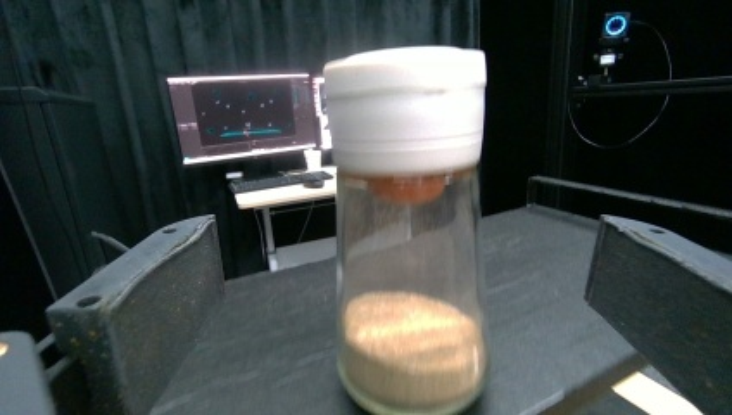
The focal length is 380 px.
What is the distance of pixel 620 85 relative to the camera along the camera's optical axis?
1.134m

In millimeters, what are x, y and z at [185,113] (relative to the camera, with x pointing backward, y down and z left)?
(-1621, -411, 784)

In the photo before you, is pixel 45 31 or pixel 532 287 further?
pixel 45 31

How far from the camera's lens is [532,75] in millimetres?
1324

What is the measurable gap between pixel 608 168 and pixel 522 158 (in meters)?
0.296

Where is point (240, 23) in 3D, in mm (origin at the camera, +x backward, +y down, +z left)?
(-2300, -1138, 773)

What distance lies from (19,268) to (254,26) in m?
1.874

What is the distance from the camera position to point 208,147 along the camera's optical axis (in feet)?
5.487

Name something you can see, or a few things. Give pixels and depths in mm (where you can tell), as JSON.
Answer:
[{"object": "jar", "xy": [411, 258]}, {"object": "lit monitor", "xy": [242, 116], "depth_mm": 1705}]

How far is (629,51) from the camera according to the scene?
3.761ft

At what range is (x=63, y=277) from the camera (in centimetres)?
107.7

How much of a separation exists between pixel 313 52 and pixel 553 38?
1643 millimetres

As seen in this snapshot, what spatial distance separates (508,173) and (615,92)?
1.521 feet

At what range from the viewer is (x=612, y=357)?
0.582ft

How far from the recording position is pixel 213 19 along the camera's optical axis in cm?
224.3

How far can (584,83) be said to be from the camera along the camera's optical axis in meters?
1.244

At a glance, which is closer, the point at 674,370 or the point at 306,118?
the point at 674,370
